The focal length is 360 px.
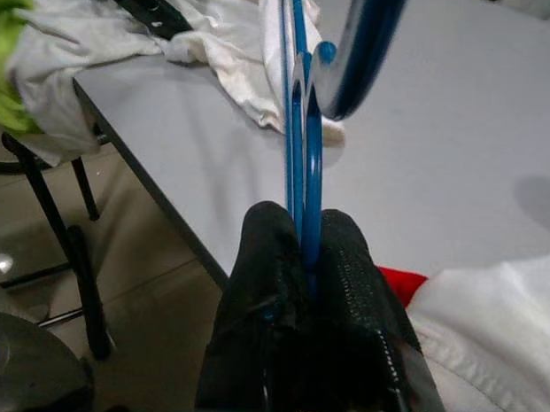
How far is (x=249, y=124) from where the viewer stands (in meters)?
0.246

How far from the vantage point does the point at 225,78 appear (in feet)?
0.875

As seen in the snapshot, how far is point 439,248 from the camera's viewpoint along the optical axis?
194 mm

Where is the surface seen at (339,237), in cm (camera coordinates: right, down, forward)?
(1.3, 0.7, 7.5)

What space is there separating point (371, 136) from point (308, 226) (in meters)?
0.203

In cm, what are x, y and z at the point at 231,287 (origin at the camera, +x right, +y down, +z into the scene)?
(-0.8, 1.5, 6.6)

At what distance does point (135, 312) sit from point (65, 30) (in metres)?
0.752

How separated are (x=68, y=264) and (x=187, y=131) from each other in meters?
0.882

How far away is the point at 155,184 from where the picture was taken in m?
0.198

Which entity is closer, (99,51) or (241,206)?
(241,206)

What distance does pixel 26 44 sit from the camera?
0.273 meters

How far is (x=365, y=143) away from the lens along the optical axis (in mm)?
251

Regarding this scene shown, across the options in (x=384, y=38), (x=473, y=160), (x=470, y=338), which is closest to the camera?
(x=384, y=38)

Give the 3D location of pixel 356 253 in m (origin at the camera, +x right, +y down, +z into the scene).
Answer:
(0.016, 0.009, 0.070)

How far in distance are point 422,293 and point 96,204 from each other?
3.805 ft

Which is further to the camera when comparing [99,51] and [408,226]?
[99,51]

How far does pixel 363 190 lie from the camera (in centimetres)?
21.8

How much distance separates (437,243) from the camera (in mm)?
197

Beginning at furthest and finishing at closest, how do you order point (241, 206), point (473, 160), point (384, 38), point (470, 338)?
point (473, 160), point (241, 206), point (470, 338), point (384, 38)

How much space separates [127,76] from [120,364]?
72.7cm

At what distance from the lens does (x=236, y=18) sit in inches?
11.93

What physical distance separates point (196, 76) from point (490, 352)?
0.254 meters

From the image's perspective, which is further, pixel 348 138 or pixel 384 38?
pixel 348 138
